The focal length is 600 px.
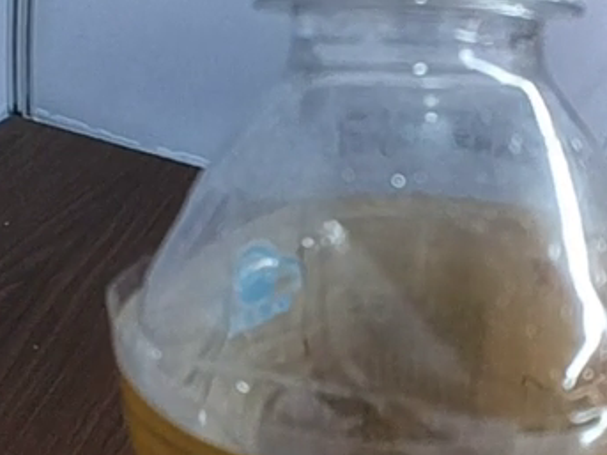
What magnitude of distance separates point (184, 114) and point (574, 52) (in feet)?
1.658

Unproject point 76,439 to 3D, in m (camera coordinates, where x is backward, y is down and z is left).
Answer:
(-0.398, 0.153, 0.168)

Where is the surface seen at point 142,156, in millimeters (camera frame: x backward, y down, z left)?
(-756, -90, 211)

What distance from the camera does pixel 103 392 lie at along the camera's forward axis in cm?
44.0

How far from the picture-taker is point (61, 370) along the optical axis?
448mm

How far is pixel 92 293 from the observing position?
1.740ft

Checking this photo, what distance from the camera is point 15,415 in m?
0.401

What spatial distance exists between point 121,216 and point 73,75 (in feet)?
0.973

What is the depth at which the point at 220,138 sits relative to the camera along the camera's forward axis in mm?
790

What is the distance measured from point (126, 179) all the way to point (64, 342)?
279 mm

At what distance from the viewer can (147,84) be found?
0.782 m

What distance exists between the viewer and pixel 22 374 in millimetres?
435

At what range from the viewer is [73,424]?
16.06 inches

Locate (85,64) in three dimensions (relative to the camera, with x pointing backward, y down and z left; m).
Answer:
(-0.793, -0.227, 0.314)

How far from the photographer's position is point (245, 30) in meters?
0.713

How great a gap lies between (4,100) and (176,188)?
346 millimetres

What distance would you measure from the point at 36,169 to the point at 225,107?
257 mm
